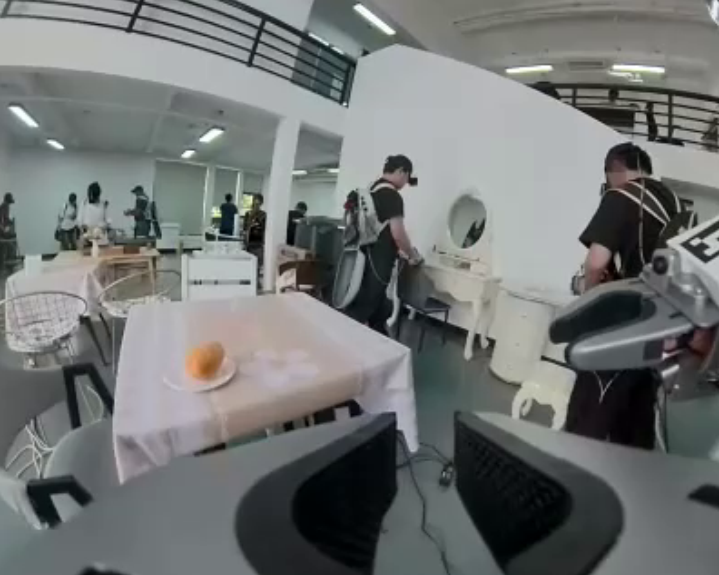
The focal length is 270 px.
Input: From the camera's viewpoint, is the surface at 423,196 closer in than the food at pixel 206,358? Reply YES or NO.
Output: NO.
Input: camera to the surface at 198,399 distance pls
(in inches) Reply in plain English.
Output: In camera coordinates, the surface at 198,399 has a depth of 19.7 inches.
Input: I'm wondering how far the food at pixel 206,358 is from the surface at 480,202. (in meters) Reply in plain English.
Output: Going straight from the surface at 480,202 to the food at pixel 206,358 covers 2.714 meters.
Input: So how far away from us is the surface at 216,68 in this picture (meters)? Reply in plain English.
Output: The surface at 216,68 is at a depth of 2.704 meters.
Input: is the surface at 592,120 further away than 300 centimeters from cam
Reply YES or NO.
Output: NO.
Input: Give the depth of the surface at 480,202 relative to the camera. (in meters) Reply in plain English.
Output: Measured from the camera, the surface at 480,202 is 2.539 meters away.
